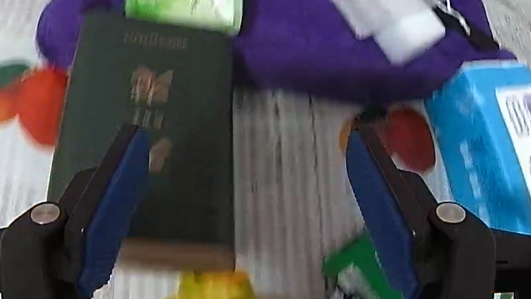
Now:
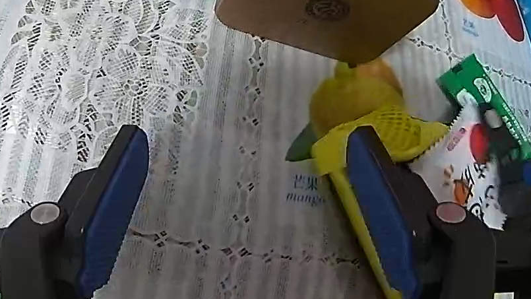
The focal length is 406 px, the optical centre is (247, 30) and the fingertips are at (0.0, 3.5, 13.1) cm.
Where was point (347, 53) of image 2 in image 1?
[193, 264]
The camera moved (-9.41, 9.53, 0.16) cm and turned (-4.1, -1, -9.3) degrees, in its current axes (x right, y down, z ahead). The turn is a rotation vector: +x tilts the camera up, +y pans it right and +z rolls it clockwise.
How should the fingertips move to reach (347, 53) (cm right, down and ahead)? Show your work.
Same point in image 1: (193, 264)
Lens distortion: too large to triangulate
Estimated depth ≈ 18.7 cm
Right of the camera = (x - centre x) * depth / focal length = (347 - 247) * 18.7 / 406 = 4.6 cm
Down from the camera = (y - centre y) * depth / focal length = (53 - 30) * 18.7 / 406 = 1.1 cm
Offset = (right, down, depth) - fingertips = (4.6, 1.1, 18.7) - (0.0, 3.5, 13.1) = (4.6, -2.4, 5.6) cm
Between the fingers? no
